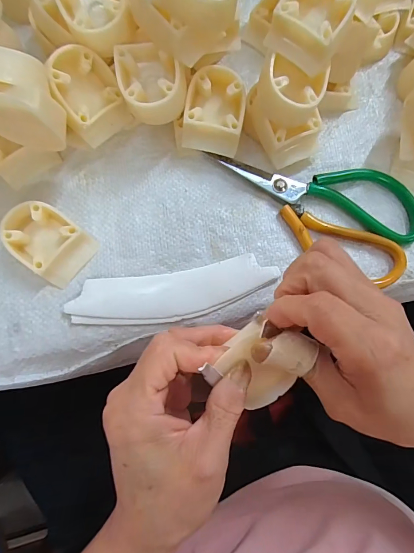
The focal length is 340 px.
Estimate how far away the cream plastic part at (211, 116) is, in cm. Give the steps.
Edges: (222, 66), (205, 151)
Physical span ≈ 7.0 cm
Span in pixels = √((222 - 205)² + (151 - 66)²) = 87 px
Distance = focal length × physical span / span in pixels = 340 × 7.0 / 87 = 27.4 cm
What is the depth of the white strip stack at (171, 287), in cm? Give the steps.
Edges: (63, 311), (281, 275)
Physical span ≈ 17.2 cm
Span in pixels = √((281 - 63)² + (311 - 275)²) = 221 px
Distance = focal length × physical span / span in pixels = 340 × 17.2 / 221 = 26.5 cm
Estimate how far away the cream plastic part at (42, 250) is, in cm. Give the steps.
Edges: (8, 211), (81, 270)
Physical span ≈ 7.1 cm
Span in pixels = √((81 - 8)² + (270 - 211)²) = 94 px
Distance = focal length × physical span / span in pixels = 340 × 7.1 / 94 = 25.7 cm
